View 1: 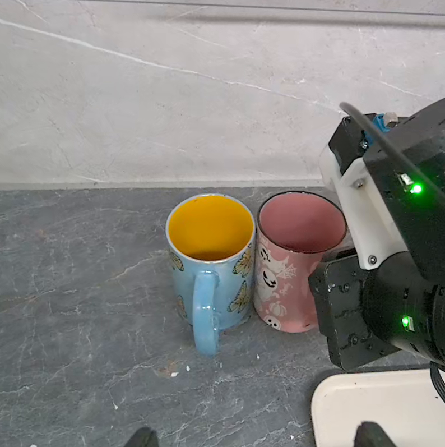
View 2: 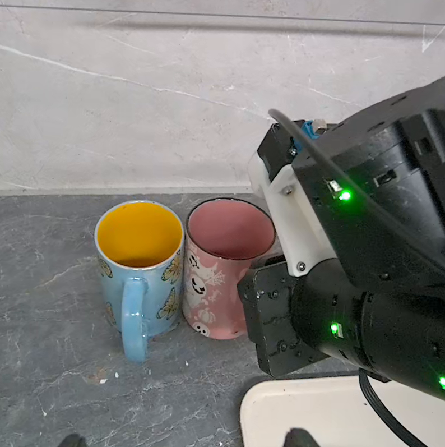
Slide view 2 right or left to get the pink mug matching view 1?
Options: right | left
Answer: right
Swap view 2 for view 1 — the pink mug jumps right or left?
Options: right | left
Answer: right
